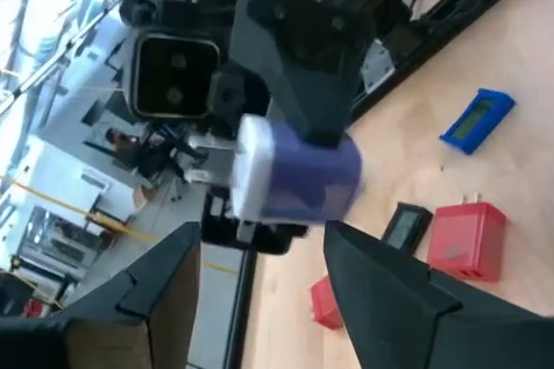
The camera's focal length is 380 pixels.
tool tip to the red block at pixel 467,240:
25.4 cm
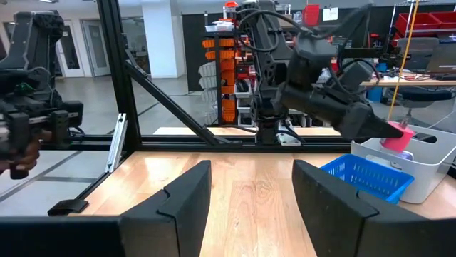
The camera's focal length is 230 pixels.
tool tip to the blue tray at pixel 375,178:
39.3 cm
